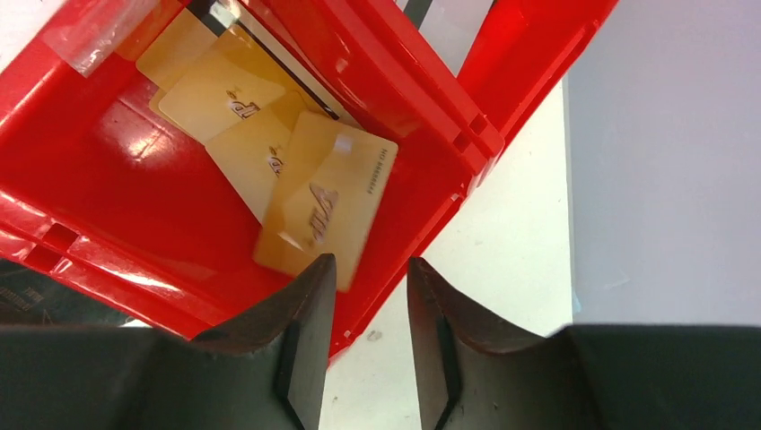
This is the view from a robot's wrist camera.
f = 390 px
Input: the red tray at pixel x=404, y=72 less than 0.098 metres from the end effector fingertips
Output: Yes
